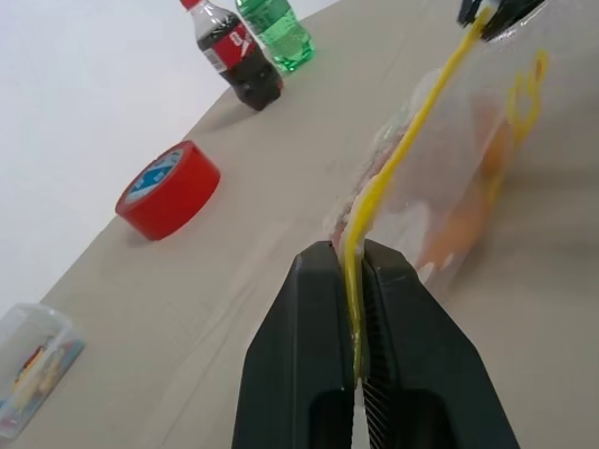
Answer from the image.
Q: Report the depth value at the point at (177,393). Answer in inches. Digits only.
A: 10.6
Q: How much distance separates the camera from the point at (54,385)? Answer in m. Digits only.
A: 0.379
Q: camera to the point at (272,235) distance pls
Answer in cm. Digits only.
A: 33.2
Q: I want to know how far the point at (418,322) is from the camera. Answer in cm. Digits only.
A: 6.8
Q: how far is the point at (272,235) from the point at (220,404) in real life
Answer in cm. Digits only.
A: 13.1
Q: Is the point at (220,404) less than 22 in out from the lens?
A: yep
